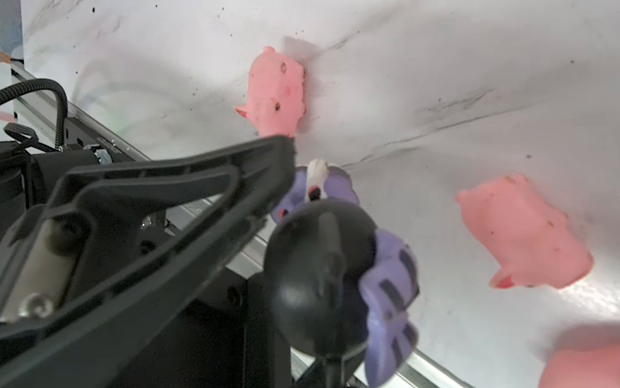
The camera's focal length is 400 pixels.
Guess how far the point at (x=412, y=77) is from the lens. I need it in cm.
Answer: Estimated at 18.0 cm.
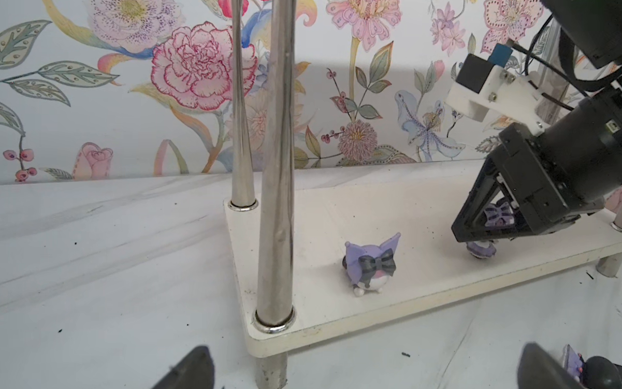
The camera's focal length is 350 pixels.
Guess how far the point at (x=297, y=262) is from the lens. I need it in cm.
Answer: Estimated at 32.6 cm.
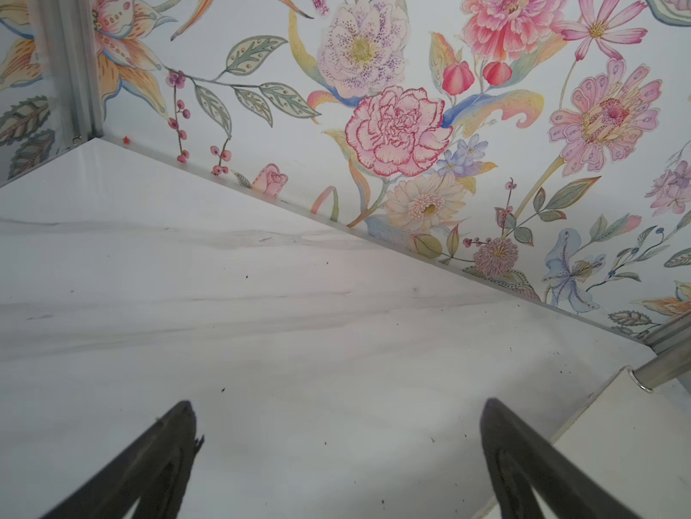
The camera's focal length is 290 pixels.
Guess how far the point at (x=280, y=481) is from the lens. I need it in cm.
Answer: Estimated at 22.6 cm.
